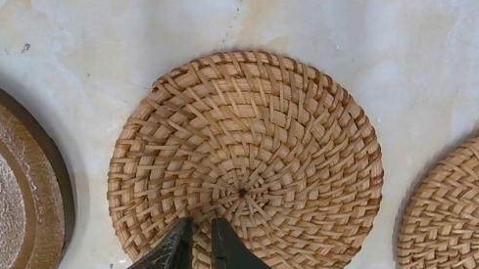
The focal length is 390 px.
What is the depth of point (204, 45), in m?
0.135
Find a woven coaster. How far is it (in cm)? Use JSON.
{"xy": [248, 138], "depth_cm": 14.0}
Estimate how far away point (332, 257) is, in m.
0.156
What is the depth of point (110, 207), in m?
0.146
